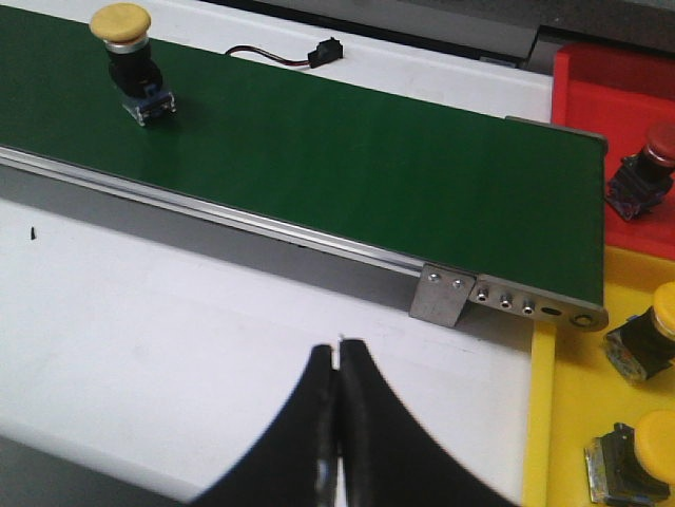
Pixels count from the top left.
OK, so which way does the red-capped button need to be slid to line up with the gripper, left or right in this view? left
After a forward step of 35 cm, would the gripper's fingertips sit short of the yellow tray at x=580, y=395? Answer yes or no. no
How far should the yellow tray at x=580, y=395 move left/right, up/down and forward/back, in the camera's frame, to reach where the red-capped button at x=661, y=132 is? right: 8 cm; up: 18 cm; forward: 4 cm
